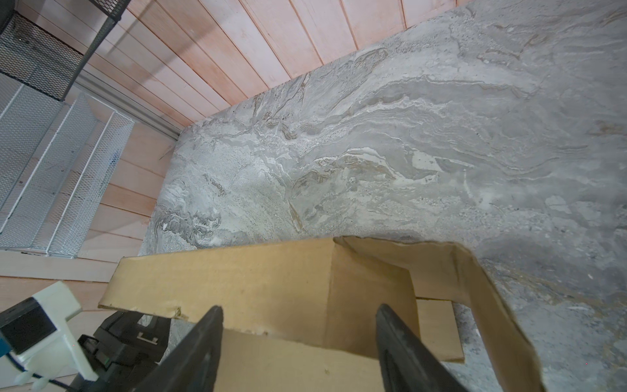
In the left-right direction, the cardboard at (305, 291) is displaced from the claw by 0.5 cm right.
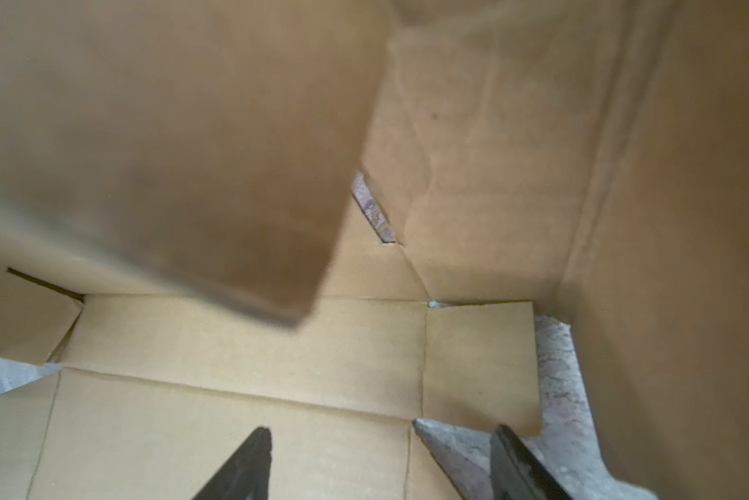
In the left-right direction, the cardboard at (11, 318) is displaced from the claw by 23.8 cm left.
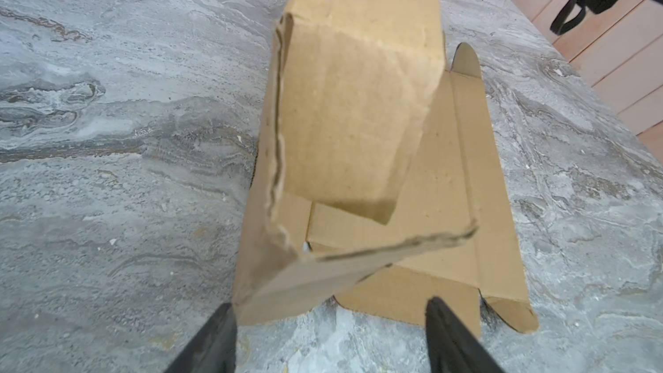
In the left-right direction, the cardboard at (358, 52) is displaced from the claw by 0.9 cm right.
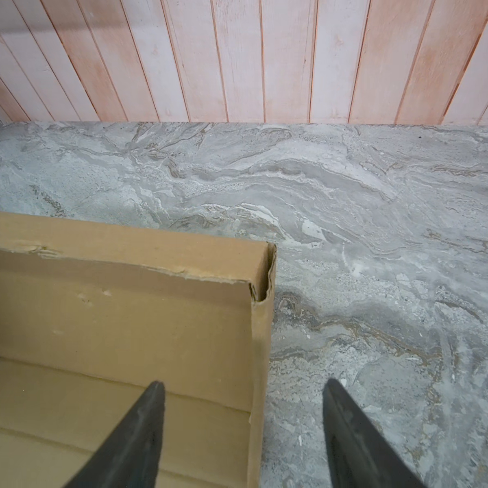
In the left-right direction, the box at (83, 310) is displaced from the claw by 12.7 cm left.
